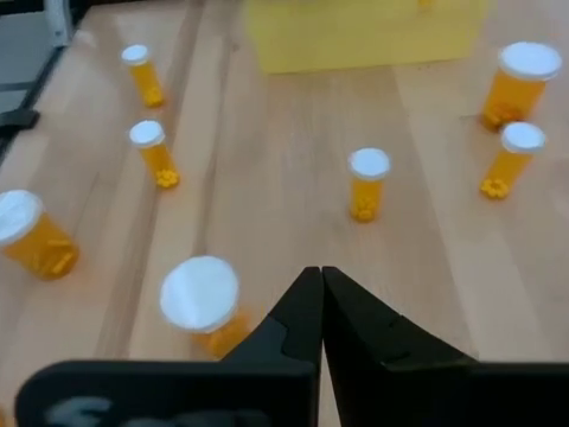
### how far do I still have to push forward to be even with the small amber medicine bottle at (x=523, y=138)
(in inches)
about 6.8 in

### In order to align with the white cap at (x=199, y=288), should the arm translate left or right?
left

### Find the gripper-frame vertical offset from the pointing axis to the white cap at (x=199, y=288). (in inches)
down: 2.4 in

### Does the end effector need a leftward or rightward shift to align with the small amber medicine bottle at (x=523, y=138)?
right

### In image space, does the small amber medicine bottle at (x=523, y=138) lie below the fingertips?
no

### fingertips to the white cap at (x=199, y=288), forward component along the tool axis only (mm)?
about 94 mm

